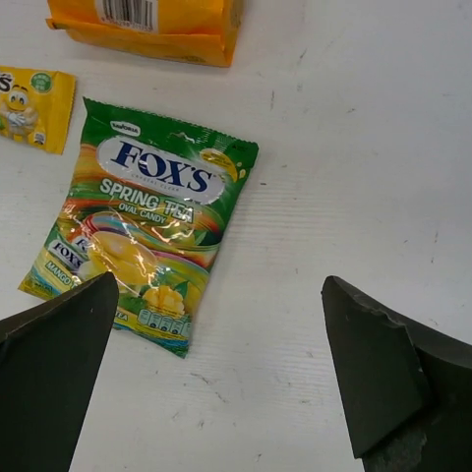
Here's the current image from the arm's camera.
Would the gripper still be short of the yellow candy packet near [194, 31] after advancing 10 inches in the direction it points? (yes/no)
No
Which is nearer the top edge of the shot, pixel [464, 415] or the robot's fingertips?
The robot's fingertips
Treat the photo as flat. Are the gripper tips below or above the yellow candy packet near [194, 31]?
Below
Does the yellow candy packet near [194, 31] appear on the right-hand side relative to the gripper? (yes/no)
No
